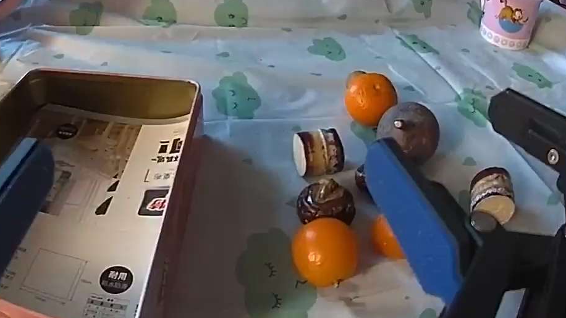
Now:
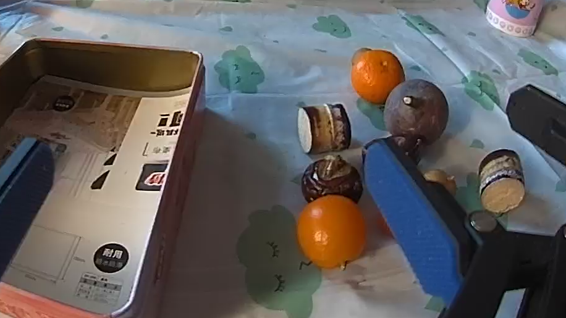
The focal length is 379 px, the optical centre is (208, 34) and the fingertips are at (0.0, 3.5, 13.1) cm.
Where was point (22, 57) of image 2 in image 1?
[25, 86]
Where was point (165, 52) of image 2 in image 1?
[164, 81]
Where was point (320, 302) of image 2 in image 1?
out of view
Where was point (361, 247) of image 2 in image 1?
[353, 265]
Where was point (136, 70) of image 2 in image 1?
[136, 98]
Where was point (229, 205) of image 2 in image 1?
[228, 228]
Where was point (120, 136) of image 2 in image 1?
[122, 163]
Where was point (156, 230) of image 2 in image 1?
[158, 253]
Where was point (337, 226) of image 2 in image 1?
[330, 247]
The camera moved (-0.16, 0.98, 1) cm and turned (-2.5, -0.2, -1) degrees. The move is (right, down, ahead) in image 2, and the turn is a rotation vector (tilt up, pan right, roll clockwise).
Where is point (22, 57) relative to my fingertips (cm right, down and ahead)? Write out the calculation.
Match in image 1: (25, 86)
Lens distortion: too large to triangulate
Depth by eye ≈ 27.9 cm
Right of the camera ≈ -15.0 cm
Down from the camera ≈ 1.8 cm
From the fingertips = (right, down, depth) - fingertips = (-15.0, 1.8, 27.9) - (0.0, 3.5, 13.1) = (-15.0, -1.7, 14.8) cm
Between the fingers? no
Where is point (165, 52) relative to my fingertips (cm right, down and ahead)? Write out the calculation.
Match in image 1: (164, 81)
Lens distortion: small
Corrected for the turn = (164, 81) rotated by (2.5, 0.2, 1) degrees = (165, 64)
Disparity in y = 64 - 52 = 12 px
Pixels from centre = 64 - 34 = 30 px
Depth = (focal length × move down - pixels from centre × move ahead) / disparity = (379 × 0.98 - 30 × 1) / 12 = (371.42 - 30) / 12 = 341.42 / 12 = 28.5 cm
Right of the camera = (x - centre x) × depth / focal length = (165 - 208) × 28.5 / 379 = -3.2 cm
Down from the camera = (y - centre y) × depth / focal length = (52 - 34) × 28.5 / 379 = 1.4 cm
From the fingertips = (right, down, depth) - fingertips = (-3.2, 1.4, 28.5) - (0.0, 3.5, 13.1) = (-3.2, -2.1, 15.4) cm
Between the fingers? no
